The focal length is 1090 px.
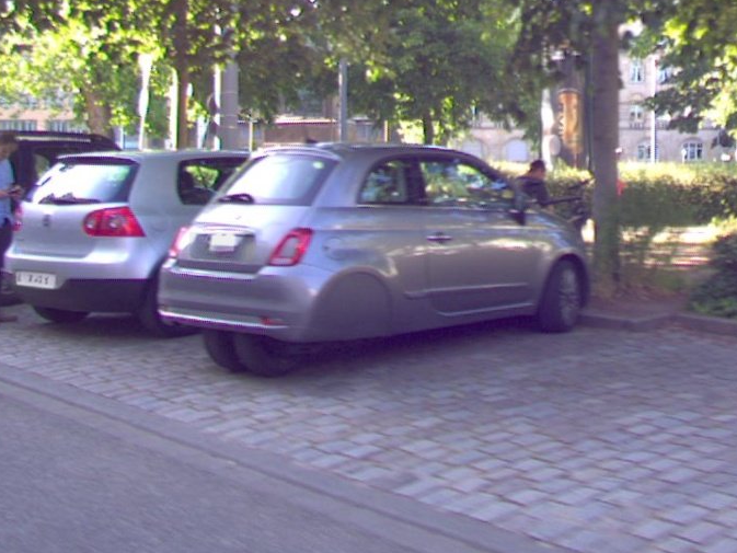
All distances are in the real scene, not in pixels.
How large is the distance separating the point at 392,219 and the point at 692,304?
3390 millimetres

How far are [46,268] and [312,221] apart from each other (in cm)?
289

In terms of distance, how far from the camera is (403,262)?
24.1 feet

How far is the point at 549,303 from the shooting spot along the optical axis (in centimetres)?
840

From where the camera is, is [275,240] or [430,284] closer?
[275,240]

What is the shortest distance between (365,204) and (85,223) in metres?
2.63

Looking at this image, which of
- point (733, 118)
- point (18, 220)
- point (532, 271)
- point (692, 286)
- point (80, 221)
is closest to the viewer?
point (532, 271)

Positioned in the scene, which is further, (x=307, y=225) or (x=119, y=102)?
(x=119, y=102)

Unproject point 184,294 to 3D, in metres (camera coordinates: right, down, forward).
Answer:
(-1.14, 0.09, 7.34)

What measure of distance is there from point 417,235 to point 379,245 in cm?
37

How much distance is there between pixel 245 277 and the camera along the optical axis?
7.01 m

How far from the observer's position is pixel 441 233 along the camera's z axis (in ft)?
24.8

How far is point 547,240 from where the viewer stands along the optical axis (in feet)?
27.2

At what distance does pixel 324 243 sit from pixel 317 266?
0.15 metres

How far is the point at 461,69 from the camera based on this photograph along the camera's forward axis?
140ft

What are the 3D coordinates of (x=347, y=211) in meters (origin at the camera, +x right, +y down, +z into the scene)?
(-0.12, -0.41, 7.10)

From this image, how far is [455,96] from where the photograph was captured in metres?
43.4

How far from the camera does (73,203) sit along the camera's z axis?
8.92 metres

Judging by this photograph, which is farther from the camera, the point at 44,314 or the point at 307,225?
the point at 44,314

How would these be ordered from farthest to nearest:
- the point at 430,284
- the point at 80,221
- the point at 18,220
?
the point at 18,220 > the point at 80,221 > the point at 430,284

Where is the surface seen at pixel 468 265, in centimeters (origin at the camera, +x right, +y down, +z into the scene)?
(70, -7, 764)

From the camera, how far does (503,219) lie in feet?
26.4

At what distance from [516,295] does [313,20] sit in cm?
649
